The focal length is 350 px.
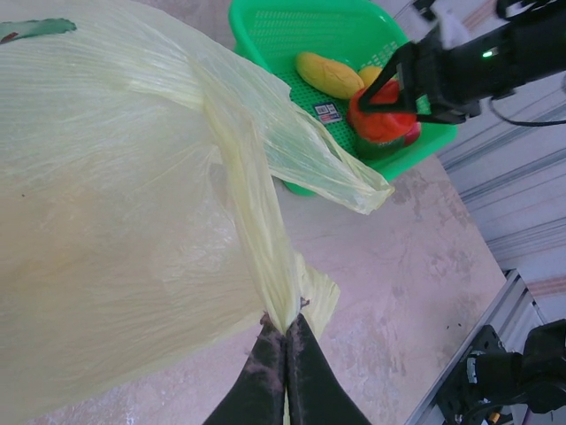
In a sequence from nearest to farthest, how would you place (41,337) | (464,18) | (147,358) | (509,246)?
(41,337)
(147,358)
(464,18)
(509,246)

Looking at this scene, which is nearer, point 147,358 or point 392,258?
point 147,358

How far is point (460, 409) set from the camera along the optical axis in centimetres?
44.1

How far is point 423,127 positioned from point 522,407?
473mm

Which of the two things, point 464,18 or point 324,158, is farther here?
point 464,18

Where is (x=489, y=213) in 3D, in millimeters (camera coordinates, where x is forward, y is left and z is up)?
(716, -440, -7)

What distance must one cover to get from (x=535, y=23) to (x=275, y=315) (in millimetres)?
332

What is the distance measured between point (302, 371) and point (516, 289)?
77.7 cm

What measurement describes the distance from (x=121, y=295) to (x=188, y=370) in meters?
0.086

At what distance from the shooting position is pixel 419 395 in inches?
16.84

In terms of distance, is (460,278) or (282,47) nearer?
(282,47)

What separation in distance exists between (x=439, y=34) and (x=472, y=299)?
0.433 m

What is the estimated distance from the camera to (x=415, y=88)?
33.7 cm

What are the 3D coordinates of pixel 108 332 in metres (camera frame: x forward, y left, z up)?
(0.264, 0.132, -0.094)

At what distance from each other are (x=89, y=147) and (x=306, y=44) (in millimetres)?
362

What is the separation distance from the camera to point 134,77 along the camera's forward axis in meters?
0.297

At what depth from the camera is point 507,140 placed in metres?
0.661

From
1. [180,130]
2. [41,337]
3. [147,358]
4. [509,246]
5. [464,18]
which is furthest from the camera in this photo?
[509,246]

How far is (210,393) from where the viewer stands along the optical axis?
295 millimetres

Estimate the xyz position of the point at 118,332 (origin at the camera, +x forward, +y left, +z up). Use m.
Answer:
(0.267, 0.126, -0.095)

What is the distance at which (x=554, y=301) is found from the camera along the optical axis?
67.8cm

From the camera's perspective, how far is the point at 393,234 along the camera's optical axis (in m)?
0.522

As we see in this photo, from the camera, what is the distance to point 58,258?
0.871 feet
